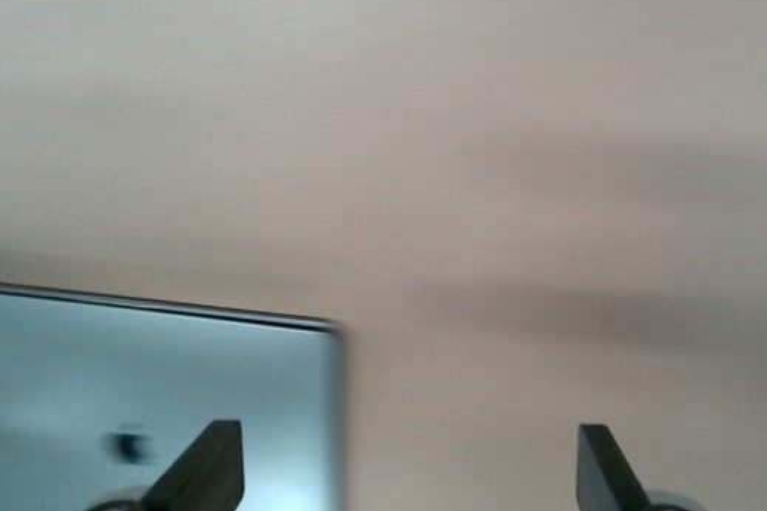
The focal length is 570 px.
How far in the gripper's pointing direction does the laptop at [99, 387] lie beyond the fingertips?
9.1 in

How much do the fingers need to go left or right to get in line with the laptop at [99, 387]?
left 9.3 in

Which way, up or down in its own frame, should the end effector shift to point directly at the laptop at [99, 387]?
down

